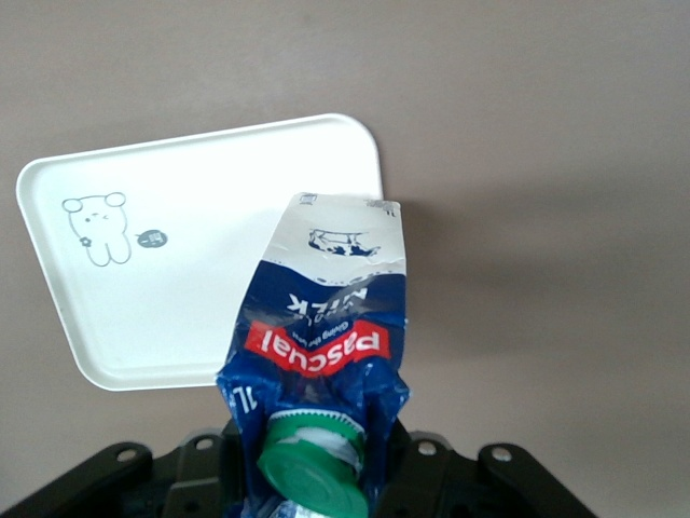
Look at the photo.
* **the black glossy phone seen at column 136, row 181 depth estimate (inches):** Can't see any black glossy phone.
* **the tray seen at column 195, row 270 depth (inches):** 14.5
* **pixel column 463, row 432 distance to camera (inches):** 15.4
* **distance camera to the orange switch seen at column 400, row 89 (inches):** Orange switch not found.
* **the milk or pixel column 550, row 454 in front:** milk
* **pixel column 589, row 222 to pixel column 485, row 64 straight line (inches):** 5.8
